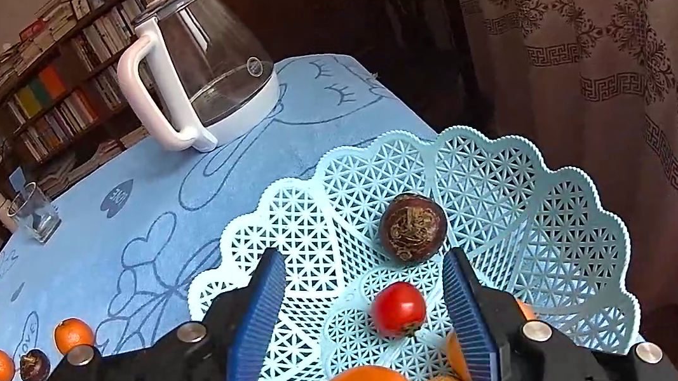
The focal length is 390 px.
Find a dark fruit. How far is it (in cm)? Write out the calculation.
Position in the image: (412, 229)
Opposite edges: (396, 257), (429, 199)
Size in pixels = sqrt((429 - 396)**2 + (257 - 199)**2) = 67 px
True size ~ 3.9 cm
Distance from the camera = focal length * true size / size in pixels = 390 * 3.9 / 67 = 22.7 cm
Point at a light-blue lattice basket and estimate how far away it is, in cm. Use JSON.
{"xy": [535, 235], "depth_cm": 19.3}
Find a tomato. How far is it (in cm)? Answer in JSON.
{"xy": [398, 309], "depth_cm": 17.3}
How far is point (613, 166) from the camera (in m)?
0.716
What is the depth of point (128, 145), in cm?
188.7
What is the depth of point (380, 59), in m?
1.437
